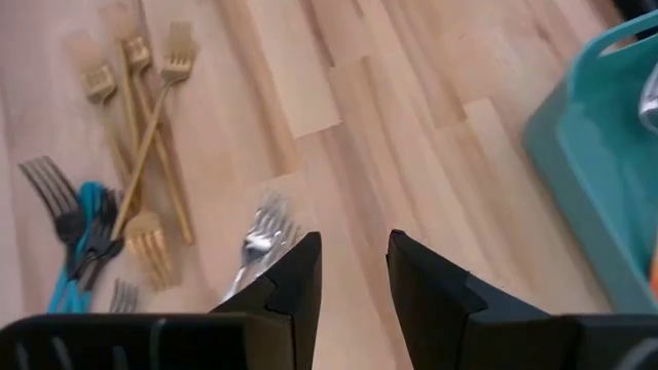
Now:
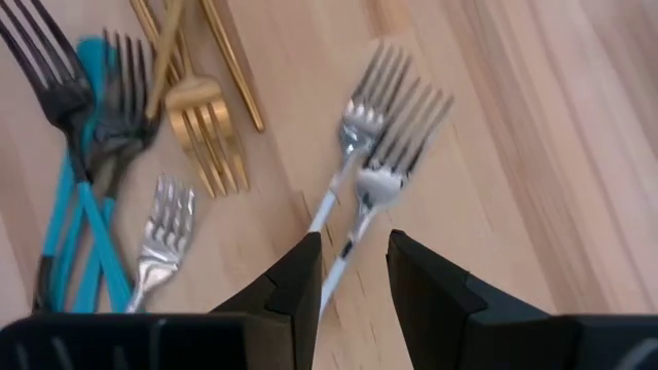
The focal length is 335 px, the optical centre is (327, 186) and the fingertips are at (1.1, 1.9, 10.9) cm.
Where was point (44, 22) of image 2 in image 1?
[60, 179]
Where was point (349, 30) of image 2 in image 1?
[257, 172]
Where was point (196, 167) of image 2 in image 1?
[144, 270]
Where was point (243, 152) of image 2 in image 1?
[177, 259]
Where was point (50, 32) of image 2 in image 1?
[64, 184]
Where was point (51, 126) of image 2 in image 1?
[59, 241]
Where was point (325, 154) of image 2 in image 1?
[232, 261]
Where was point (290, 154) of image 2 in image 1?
[209, 261]
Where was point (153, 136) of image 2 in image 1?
[120, 248]
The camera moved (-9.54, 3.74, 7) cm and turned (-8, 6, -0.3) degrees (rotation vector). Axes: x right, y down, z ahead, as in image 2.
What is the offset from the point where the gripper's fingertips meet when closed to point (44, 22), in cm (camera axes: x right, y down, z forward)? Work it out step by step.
Match in image 1: (60, 179)
Lens distortion: small
Corrected for the turn = (60, 179) rotated by (8, -6, 0.3) degrees = (-7, 127)
Shift in y = 127 − 22 = 105 px
Pixels from centre = 127 − 186 = -59 px
Depth = (focal length × move down − pixels from centre × move ahead) / shift = (335 × 3.74 − (-59) × 7) / 105 = (1252.9 − (-413)) / 105 = 1665.9 / 105 = 15.9 cm
Right of the camera ≈ -13.6 cm
Down from the camera ≈ -8.0 cm
From the fingertips = (right, down, depth) − fingertips = (-13.6, -8.0, 15.9) − (1.1, 1.9, 10.9) = (-14.7, -9.9, 5.0) cm
Would closing now pinch that exact spot? no
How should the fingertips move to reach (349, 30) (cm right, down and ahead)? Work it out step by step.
Match in image 1: (257, 172)
Lens distortion: small
Corrected for the turn = (257, 172) rotated by (8, -6, 0.3) degrees = (218, 123)
Shift in x = 218 − 349 = -131 px
Pixels from centre = 218 − 327 = -109 px
Depth = (focal length × move right − pixels from centre × move ahead) / shift = (335 × (-9.54) − (-109) × 7) / (-131) = (-3195.9 − (-763)) / (-131) = -2432.9 / (-131) = 18.6 cm
Right of the camera = (x − centre x) × depth / focal length = (349 − 327) × 18.6 / 335 = 1.2 cm
Down from the camera = (y − centre y) × depth / focal length = (30 − 186) × 18.6 / 335 = -8.7 cm
From the fingertips = (right, down, depth) − fingertips = (1.2, -8.7, 18.6) − (1.1, 1.9, 10.9) = (0.1, -10.6, 7.7) cm
Would closing now pinch that exact spot? no
